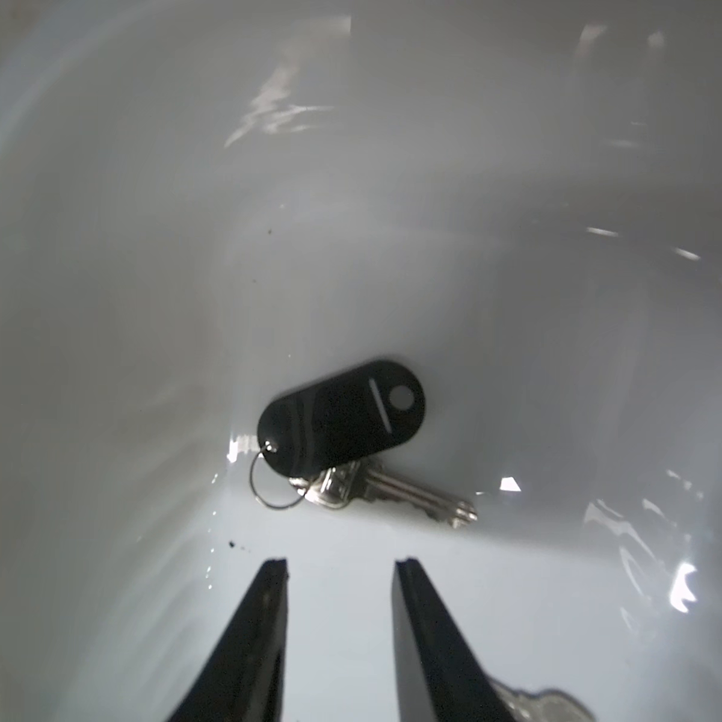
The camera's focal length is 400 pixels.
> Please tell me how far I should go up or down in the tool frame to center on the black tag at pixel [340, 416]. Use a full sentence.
The TCP, moving up or down in the gripper's own frame to center on the black tag at pixel [340, 416], needs to go 24 millimeters up.
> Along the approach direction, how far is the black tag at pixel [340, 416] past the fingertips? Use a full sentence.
Depth-wise, along the approach, the black tag at pixel [340, 416] lies in front of the fingers by 30 millimeters.
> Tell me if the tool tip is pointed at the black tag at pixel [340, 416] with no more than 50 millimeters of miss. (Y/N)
Y
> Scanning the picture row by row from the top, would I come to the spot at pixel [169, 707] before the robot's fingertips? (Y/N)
N.
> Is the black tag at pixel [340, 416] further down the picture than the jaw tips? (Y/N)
N.
